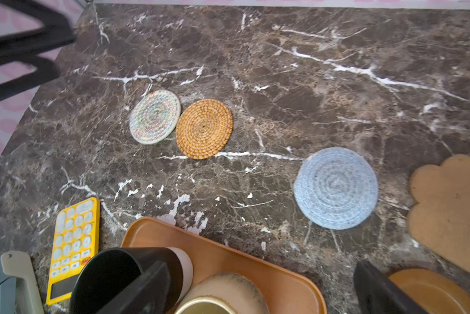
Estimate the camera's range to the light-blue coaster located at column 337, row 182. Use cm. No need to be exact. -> Looks like 26 centimetres.
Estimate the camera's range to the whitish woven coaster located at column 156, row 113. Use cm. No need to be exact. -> Looks like 36 centimetres.
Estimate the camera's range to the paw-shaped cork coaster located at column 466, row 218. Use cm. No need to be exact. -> Looks like 22 centimetres.
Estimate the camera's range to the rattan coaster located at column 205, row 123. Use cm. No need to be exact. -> Looks like 34 centimetres.
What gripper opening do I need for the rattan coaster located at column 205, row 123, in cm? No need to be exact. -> I'd say 11 centimetres.
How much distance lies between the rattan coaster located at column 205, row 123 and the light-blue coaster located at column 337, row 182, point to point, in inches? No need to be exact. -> The distance is about 9 inches.
